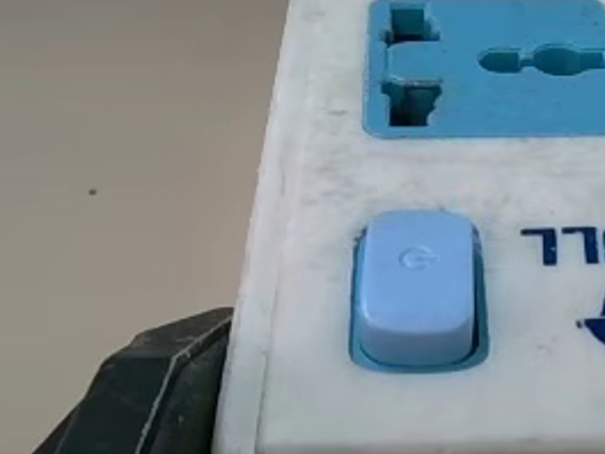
please estimate depth for pixel [294, 278]
Answer:
Roughly 3.3 inches
Estimate the distance from the camera to pixel [409, 303].
Answer:
Roughly 3.0 inches
In this picture, how far from the camera is pixel [585, 278]?
Answer:
Roughly 3.2 inches
Which of pixel [262, 345] and pixel [475, 92] is at the greater distance from the camera?
Answer:
Pixel [475, 92]
distance from camera to pixel [74, 452]?
Answer:
Roughly 2.7 inches
depth of pixel [583, 413]
Answer:
Roughly 2.8 inches
how far between pixel [74, 452] and pixel [583, 413]
Answer:
Roughly 1.6 inches
